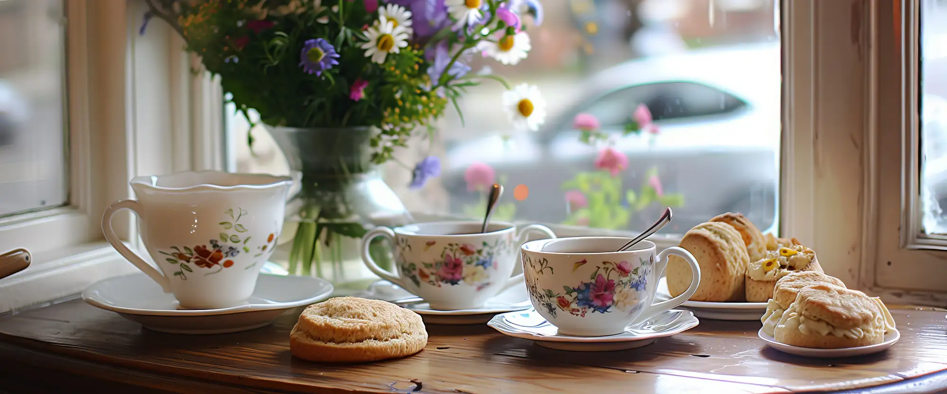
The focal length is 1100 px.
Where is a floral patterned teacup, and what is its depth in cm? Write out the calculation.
Location: (452, 259)
Edges: (365, 261), (555, 237)
Apparent span = sqrt((555 - 365)^2 + (261 - 237)^2) = 192 px
Actual span: about 12.8 cm
Distance from the camera = focal length * actual span / apparent span = 1100 * 12.8 / 192 = 73.3 cm
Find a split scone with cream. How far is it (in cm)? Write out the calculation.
Location: (833, 319)
Edges: (779, 320), (893, 318)
Apparent span = sqrt((893 - 779)^2 + (320 - 318)^2) = 114 px
Actual span: about 6.5 cm
Distance from the camera = focal length * actual span / apparent span = 1100 * 6.5 / 114 = 62.7 cm
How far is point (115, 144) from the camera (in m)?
0.901
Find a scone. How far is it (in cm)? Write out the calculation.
Location: (356, 331)
Edges: (290, 332), (424, 329)
Apparent span = sqrt((424 - 290)^2 + (332 - 329)^2) = 134 px
Actual span: about 8.0 cm
Distance from the camera = focal length * actual span / apparent span = 1100 * 8.0 / 134 = 65.7 cm
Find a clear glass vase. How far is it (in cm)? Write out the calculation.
Location: (335, 203)
Edges: (324, 128), (343, 289)
Apparent span = sqrt((343 - 324)^2 + (289 - 128)^2) = 162 px
Actual span: about 12.5 cm
Distance from the camera = focal length * actual span / apparent span = 1100 * 12.5 / 162 = 84.9 cm
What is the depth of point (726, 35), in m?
0.854
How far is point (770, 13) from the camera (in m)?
0.829
